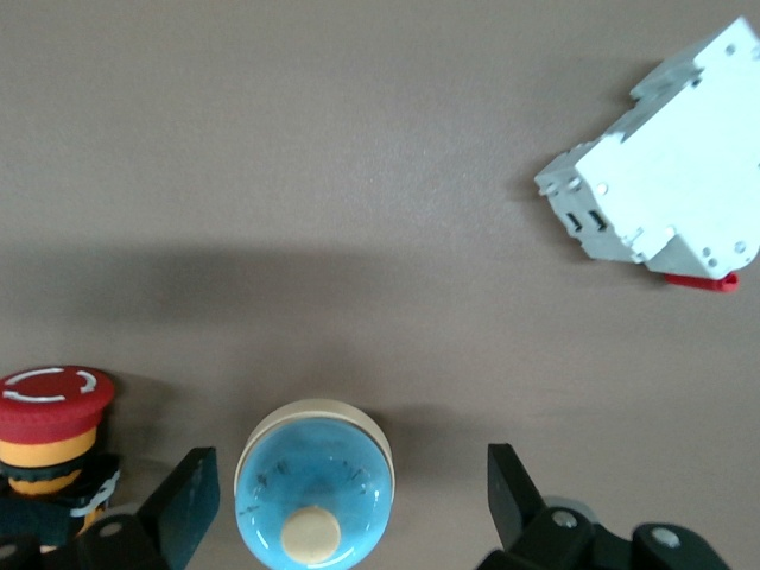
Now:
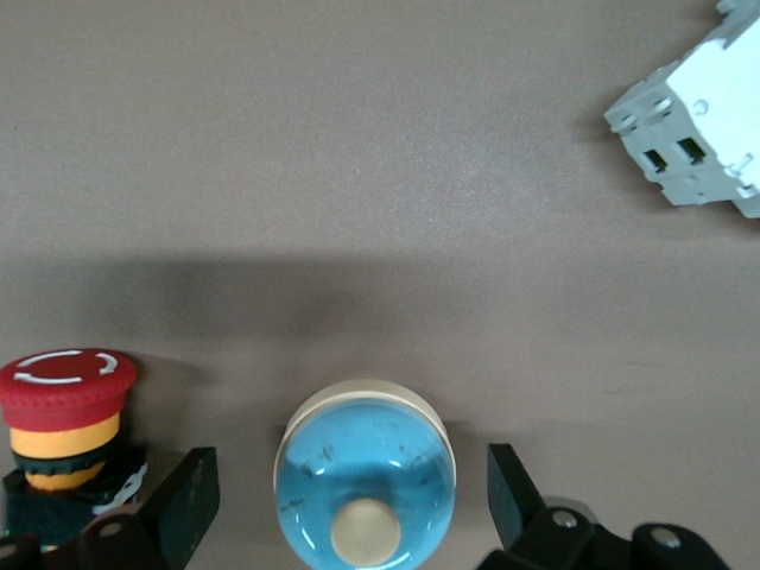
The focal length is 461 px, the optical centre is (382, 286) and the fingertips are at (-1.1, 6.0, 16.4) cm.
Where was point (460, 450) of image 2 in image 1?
[400, 447]
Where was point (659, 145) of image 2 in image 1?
[575, 210]
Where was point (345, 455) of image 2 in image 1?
[297, 468]
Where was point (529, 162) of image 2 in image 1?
[470, 214]
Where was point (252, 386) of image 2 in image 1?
[218, 402]
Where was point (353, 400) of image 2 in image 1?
[306, 419]
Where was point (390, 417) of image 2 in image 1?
[337, 435]
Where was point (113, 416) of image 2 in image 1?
[91, 429]
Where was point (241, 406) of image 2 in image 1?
[208, 420]
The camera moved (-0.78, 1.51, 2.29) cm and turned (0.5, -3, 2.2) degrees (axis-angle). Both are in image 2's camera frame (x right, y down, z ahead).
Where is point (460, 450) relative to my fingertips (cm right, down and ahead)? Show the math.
Match in image 1: (400, 447)
Lens distortion: small
Without the rotation = (400, 447) rotated by (-0.5, 3, -2.2) degrees = (431, 451)
Parallax in x = 431 − 460 = -29 px
Pixels from centre = 431 − 382 = 49 px
Depth = (focal length × move right − pixels from centre × move ahead) / parallax = (461 × (-0.78) − 49 × 2.29) / (-29) = (-359.58 − 112.21) / (-29) = -471.79 / (-29) = 16.3 cm
Right of the camera = (x − centre x) × depth / focal length = (460 − 382) × 16.3 / 461 = 2.8 cm
Down from the camera = (y − centre y) × depth / focal length = (450 − 286) × 16.3 / 461 = 5.8 cm
Offset = (right, down, depth) − fingertips = (2.8, 5.8, 16.3) − (-1.1, 6.0, 16.4) = (3.9, -0.2, -0.1) cm
Between the fingers? maybe
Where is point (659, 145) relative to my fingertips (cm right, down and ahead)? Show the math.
Match in image 1: (575, 210)
Lens distortion: small
Without the rotation = (575, 210) rotated by (-0.5, 3, -2.2) degrees = (601, 204)
Parallax in y = 204 − 145 = 59 px
Pixels from centre = 204 − 286 = -82 px
Depth = (focal length × move down − pixels from centre × move ahead) / parallax = (461 × 1.51 − (-82) × 2.29) / 59 = (696.11 − (-187.78)) / 59 = 883.89 / 59 = 15.0 cm
Right of the camera = (x − centre x) × depth / focal length = (659 − 382) × 15.0 / 461 = 9.0 cm
Down from the camera = (y − centre y) × depth / focal length = (145 − 286) × 15.0 / 461 = -4.6 cm
Offset = (right, down, depth) − fingertips = (9.0, -4.6, 15.0) − (-1.1, 6.0, 16.4) = (10.1, -10.6, -1.4) cm
Between the fingers? no
